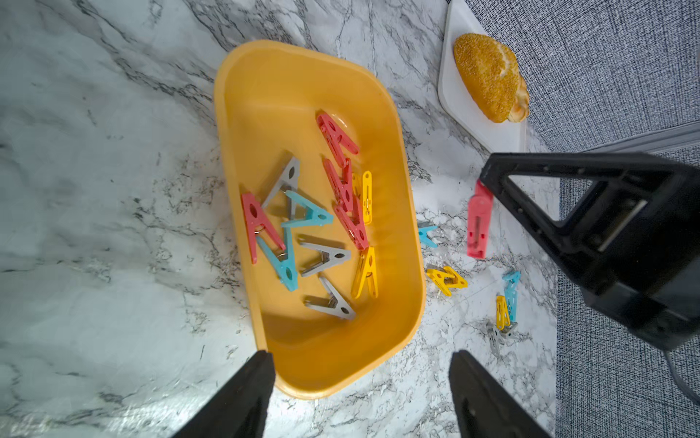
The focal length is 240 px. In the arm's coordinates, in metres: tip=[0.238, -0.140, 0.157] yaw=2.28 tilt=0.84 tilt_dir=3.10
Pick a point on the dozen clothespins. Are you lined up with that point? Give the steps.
Dozen clothespins: pixel (314, 215)
Going straight down, the gripper lands at: (253, 300)
Offset right in the picture ≈ 0.047 m
Offset up in the picture ≈ 0.072 m
Picture right, in the arm's axes = (cos(yaw), sin(yaw)) = (cos(2.28), sin(2.28)) = (-0.651, 0.759)
Picture up, in the arm's axes = (-sin(yaw), cos(yaw)) = (-0.759, -0.651)
Move = offset right × picture right + offset up × picture up = 0.047 × (-0.651, 0.759) + 0.072 × (-0.759, -0.651) = (-0.085, -0.011) m
Goal = tip + move = (0.238, -0.140) + (-0.085, -0.011) = (0.153, -0.151) m
Length of the move = √((-0.085)² + (-0.011)²) = 0.086 m
Lined up (within 0.02 m)? 0.086 ≥ 0.02, so no
